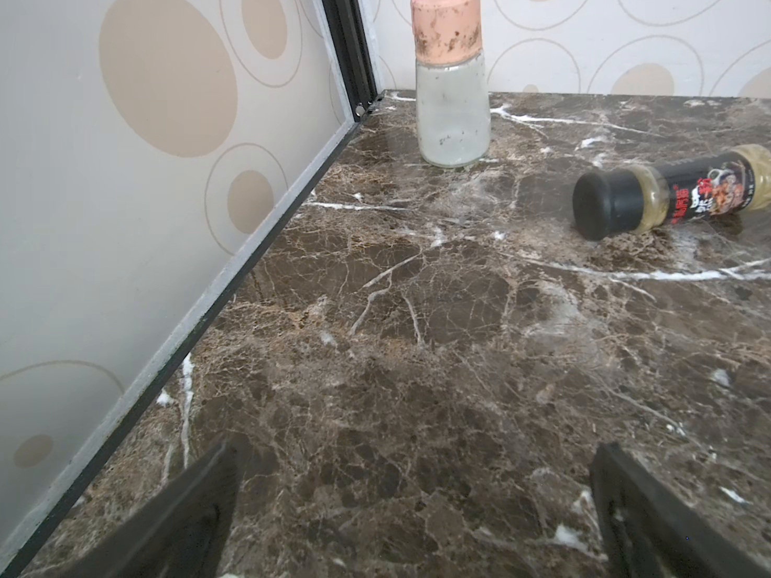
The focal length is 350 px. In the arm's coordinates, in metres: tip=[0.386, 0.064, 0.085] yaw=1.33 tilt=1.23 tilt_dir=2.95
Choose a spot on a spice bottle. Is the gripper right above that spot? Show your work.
Spice bottle: pixel (674, 194)
Spot straight below the gripper: (440, 519)
Offset right in the picture ≈ 0.147 m
Offset up in the picture ≈ 0.138 m
Picture right, in the arm's axes = (cos(yaw), sin(yaw)) = (cos(1.33), sin(1.33)) = (0.238, 0.971)
Picture up, in the arm's axes = (-sin(yaw), cos(yaw)) = (-0.971, 0.238)
Move = offset right × picture right + offset up × picture up = 0.147 × (0.238, 0.971) + 0.138 × (-0.971, 0.238) = (-0.099, 0.176) m
Goal = tip + move = (0.386, 0.064) + (-0.099, 0.176) = (0.287, 0.240) m
Distance to move = √((-0.099)² + 0.176²) = 0.202 m
Lined up (within 0.02 m)? 0.202 ≥ 0.02, so no
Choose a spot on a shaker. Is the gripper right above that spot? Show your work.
Shaker: pixel (452, 79)
Spot straight below the gripper: (440, 519)
Offset right in the picture ≈ 0.029 m
Offset up in the picture ≈ 0.239 m
Picture right, in the arm's axes = (cos(yaw), sin(yaw)) = (cos(1.33), sin(1.33)) = (0.238, 0.971)
Picture up, in the arm's axes = (-sin(yaw), cos(yaw)) = (-0.971, 0.238)
Move = offset right × picture right + offset up × picture up = 0.029 × (0.238, 0.971) + 0.239 × (-0.971, 0.238) = (-0.225, 0.085) m
Goal = tip + move = (0.386, 0.064) + (-0.225, 0.085) = (0.161, 0.149) m
Distance to move = √((-0.225)² + 0.085²) = 0.241 m
Lined up (within 0.02 m)? 0.241 ≥ 0.02, so no
